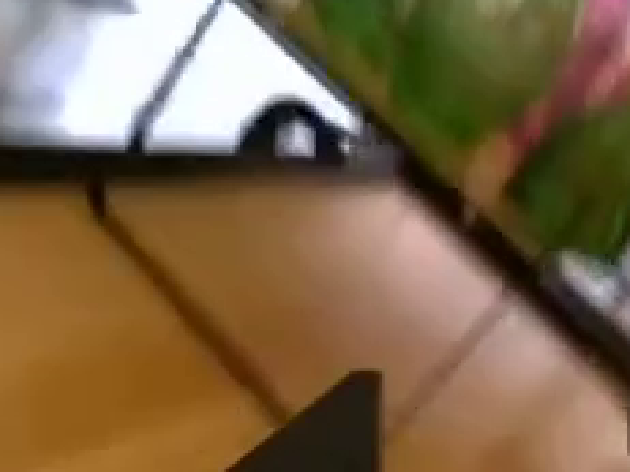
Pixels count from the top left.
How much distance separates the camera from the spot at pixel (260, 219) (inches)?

~23 in

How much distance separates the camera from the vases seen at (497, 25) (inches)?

~15 in

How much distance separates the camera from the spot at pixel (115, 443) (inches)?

~14 in

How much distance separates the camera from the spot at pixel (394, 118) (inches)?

~16 in

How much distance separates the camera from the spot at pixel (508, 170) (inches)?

~15 in

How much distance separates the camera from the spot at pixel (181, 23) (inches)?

~145 in

